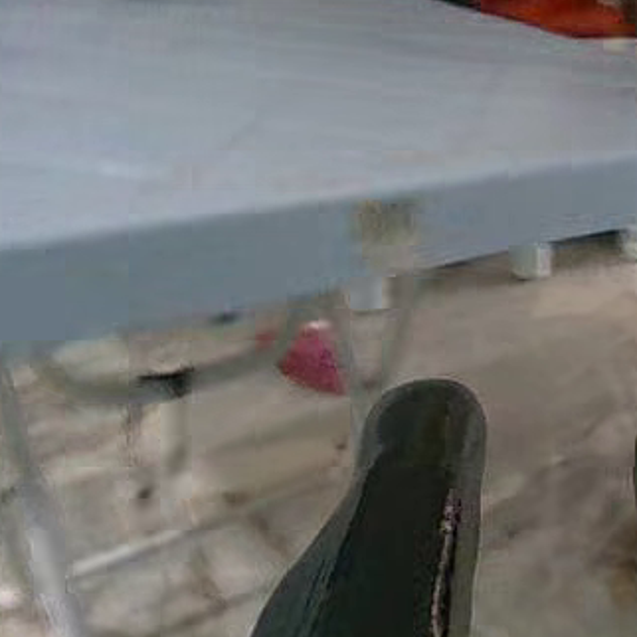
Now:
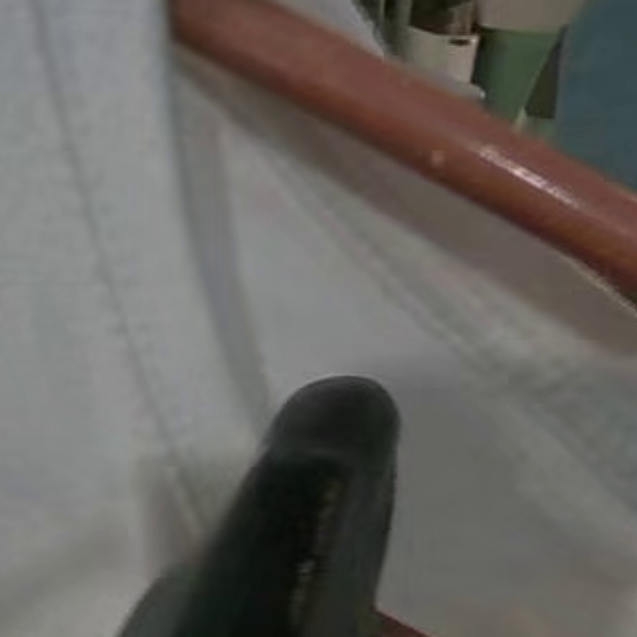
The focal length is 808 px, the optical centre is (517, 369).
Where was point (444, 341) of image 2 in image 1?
out of view
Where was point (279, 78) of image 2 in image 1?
out of view
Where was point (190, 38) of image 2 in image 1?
out of view
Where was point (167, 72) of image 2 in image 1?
out of view
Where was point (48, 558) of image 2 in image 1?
out of view
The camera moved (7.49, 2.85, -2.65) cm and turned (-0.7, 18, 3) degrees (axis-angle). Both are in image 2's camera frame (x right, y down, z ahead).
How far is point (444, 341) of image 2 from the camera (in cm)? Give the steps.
In image 1: out of view, so can't triangulate
Depth ≈ 11.4 cm
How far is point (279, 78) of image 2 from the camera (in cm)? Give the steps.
In image 1: out of view, so can't triangulate
Depth ≈ 8.3 cm
